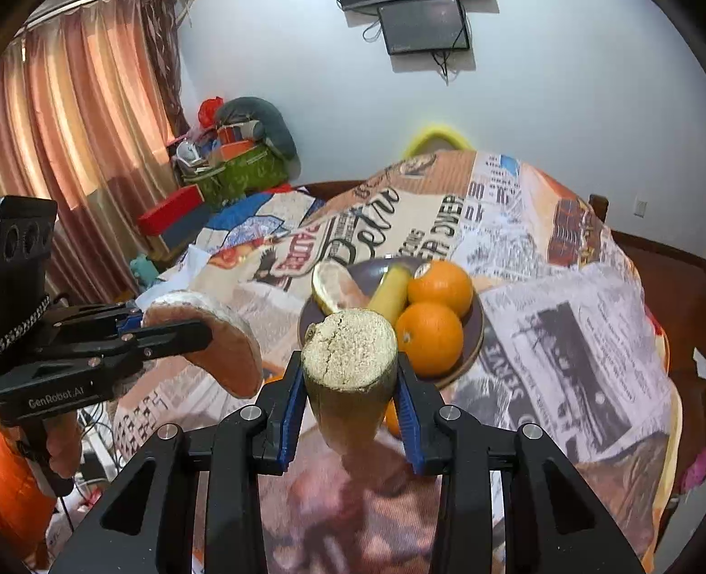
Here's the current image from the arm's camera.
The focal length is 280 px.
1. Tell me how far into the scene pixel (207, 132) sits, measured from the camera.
~1.49 m
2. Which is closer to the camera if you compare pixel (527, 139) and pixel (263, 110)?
pixel (527, 139)
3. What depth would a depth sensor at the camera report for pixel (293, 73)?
~1.26 m
